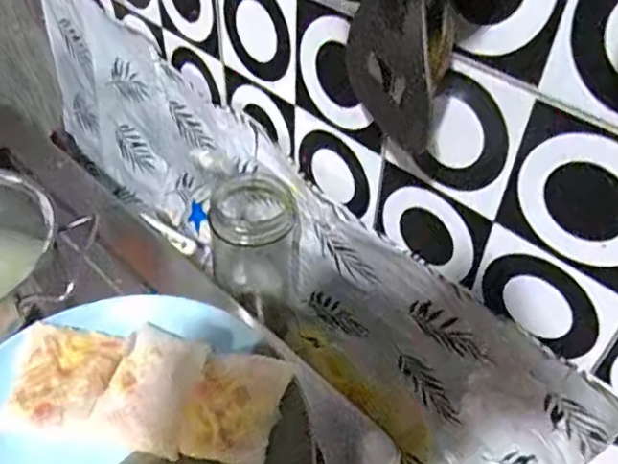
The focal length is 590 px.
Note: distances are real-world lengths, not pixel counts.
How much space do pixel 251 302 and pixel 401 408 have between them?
20.1 cm

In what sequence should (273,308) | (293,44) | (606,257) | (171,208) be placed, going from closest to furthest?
1. (606,257)
2. (293,44)
3. (273,308)
4. (171,208)

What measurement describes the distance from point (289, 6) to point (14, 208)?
34.2 cm

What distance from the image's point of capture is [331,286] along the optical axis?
0.59 metres

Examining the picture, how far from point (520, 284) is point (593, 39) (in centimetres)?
17.8

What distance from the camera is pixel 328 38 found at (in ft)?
1.43

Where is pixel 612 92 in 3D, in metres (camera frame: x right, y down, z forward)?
(0.158, -0.072, 0.304)

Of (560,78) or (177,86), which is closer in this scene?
(560,78)

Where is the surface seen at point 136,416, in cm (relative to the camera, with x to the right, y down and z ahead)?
(-12.5, 13.4, 42.6)

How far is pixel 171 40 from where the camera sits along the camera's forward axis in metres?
0.58

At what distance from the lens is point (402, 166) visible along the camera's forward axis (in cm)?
44.1

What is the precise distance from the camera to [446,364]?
51.9 cm

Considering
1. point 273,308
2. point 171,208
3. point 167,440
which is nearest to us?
point 167,440

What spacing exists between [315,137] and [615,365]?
0.927 ft

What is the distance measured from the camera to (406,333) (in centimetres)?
53.8

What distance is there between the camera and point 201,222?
25.22 inches

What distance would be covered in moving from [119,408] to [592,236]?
1.123ft

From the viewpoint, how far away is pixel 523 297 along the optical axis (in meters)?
0.41

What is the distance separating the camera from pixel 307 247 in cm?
57.7

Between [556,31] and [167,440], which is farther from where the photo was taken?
[167,440]

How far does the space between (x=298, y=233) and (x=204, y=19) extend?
0.718 feet

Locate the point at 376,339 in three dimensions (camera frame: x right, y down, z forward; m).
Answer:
(0.067, 0.108, 0.589)

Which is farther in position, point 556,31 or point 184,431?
point 184,431
